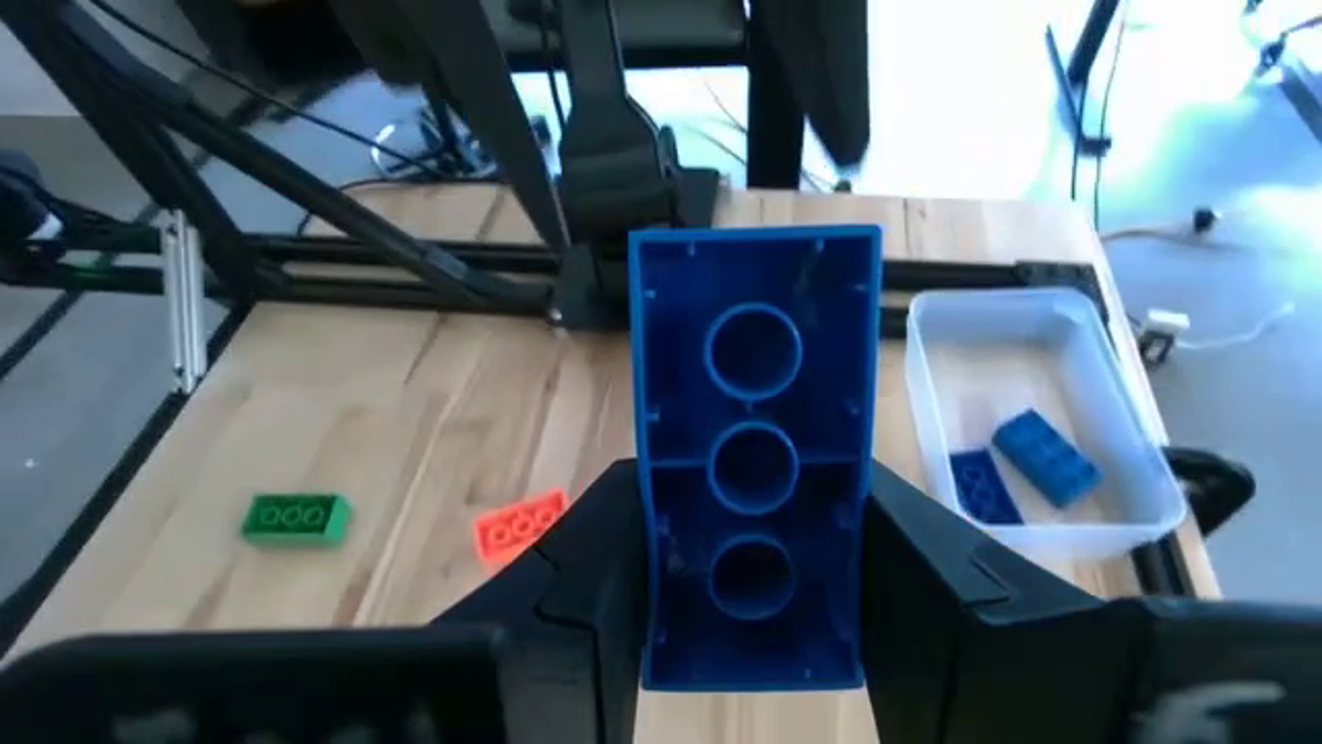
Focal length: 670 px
Prompt: If the blue block seen at column 754, row 298 is tapped gently on its left side as the camera sees it, so it shifts a bit, are the green block seen at column 296, row 519 and the blue block seen at column 754, row 298 closer together or further apart afterwards?
Response: further apart

Prompt: Should the photographer's focus distance for the blue block seen at column 754, row 298 be set nearer or farther compared with that for the green block seen at column 296, row 519?
Response: nearer

Prompt: Copying the photo's arrangement of the green block seen at column 296, row 519 and the blue block seen at column 754, row 298 onto a shelf, which side would the green block seen at column 296, row 519 occupy, right or left?
Response: left

